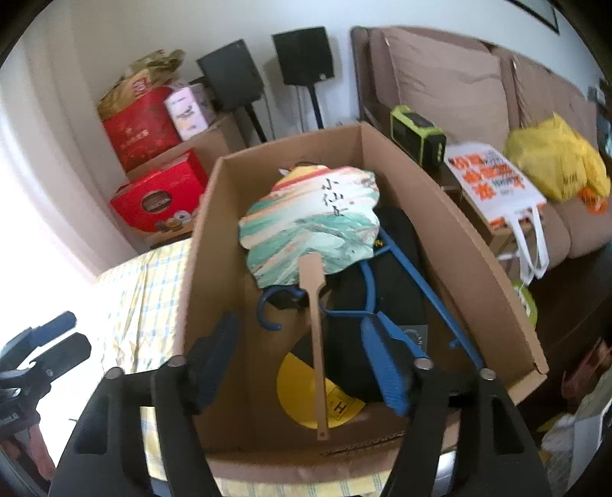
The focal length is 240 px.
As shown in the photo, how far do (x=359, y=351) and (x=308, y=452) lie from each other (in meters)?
0.106

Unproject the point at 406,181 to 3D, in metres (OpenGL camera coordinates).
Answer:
(0.117, 0.081, -0.233)

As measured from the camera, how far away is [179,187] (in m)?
0.591

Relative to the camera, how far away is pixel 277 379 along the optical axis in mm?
214

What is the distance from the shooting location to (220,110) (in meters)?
0.700

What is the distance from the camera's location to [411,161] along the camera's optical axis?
0.220 m

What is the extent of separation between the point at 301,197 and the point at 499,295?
10.31 inches

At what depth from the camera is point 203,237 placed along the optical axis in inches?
8.60

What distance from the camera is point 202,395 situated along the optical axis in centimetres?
6.8

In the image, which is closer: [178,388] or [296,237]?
[178,388]

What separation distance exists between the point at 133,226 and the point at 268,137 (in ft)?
2.204

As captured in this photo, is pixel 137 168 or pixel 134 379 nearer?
pixel 134 379

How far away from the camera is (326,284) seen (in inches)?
9.94

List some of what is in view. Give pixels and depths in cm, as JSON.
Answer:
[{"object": "open cardboard box", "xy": [451, 214], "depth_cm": 16.3}, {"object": "green-black box", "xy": [416, 133], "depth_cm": 36.7}, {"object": "brown sofa", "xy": [459, 84], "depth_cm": 49.3}, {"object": "white printed tote", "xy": [493, 179], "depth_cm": 40.2}, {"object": "yellow disc", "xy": [302, 390], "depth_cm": 19.8}, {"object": "wooden handle", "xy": [317, 344], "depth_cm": 19.3}]

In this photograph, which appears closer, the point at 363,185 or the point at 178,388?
the point at 178,388

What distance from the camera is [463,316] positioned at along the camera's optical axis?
166 mm

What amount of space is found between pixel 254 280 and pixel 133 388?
0.243 meters

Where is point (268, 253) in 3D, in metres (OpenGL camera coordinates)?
(-0.038, 0.000, -0.283)
